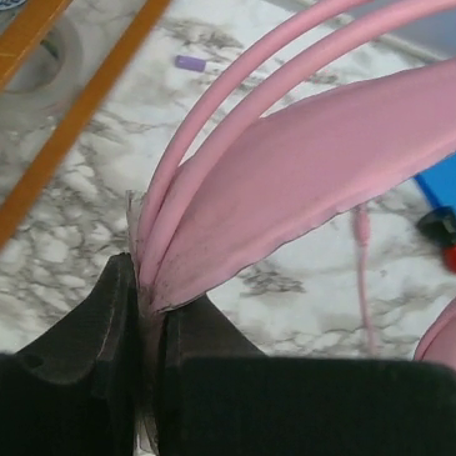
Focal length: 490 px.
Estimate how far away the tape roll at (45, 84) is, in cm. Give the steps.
True span ~ 10.2 cm
Edge pixels: (8, 130), (81, 43)
Span in pixels = sqrt((81 - 8)**2 + (130 - 43)**2) = 114 px
Distance from the camera = focal length * true span / span in pixels = 490 * 10.2 / 114 = 43.8 cm
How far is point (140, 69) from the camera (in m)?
0.512
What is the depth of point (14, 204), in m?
0.423
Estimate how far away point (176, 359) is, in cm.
7.2
